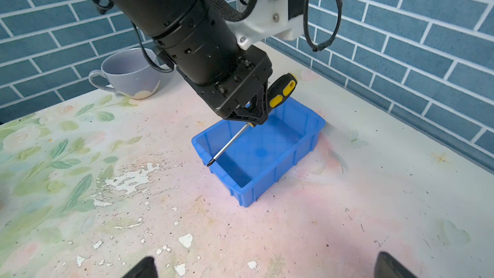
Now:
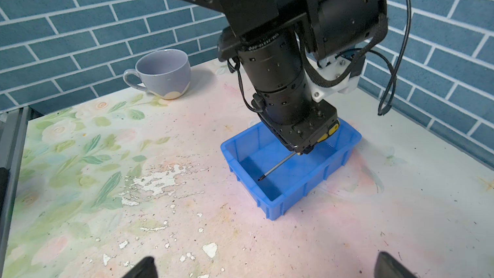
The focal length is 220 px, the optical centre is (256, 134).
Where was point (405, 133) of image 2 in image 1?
[368, 117]
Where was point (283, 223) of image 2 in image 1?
[256, 209]
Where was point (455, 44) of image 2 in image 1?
[405, 32]
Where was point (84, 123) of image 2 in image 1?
[49, 128]
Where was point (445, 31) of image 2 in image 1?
[396, 20]
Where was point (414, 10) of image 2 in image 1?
[369, 2]
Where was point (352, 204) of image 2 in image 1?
[320, 185]
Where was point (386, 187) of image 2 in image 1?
[351, 167]
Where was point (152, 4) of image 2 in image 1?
hidden
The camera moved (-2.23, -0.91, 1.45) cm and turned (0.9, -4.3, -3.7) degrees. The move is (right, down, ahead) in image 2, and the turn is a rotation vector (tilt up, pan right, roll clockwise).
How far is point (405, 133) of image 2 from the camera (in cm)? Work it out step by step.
Match in image 1: (368, 117)
Lens distortion: small
Corrected for the turn = (368, 117) rotated by (-0.9, 4.3, 3.7) degrees = (390, 128)
Disparity in x = 390 − 405 = -15 px
Pixels from centre = 390 − 256 = 134 px
Depth = (focal length × move right − pixels from centre × move ahead) ÷ disparity = (220 × (-2.23) − 134 × 1.45) ÷ (-15) = (-490.6 − 194.3) ÷ (-15) = -684.9 ÷ (-15) = 45.7 cm
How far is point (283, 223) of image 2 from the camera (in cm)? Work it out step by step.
Match in image 1: (256, 209)
Lens distortion: small, but non-square pixels can throw off triangulation
Depth ≈ 33.0 cm
